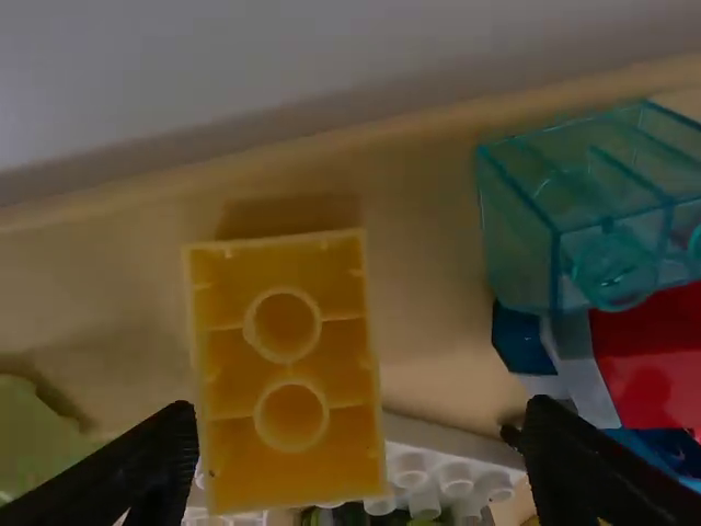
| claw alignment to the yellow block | left: 14 millimetres and up: 21 millimetres |
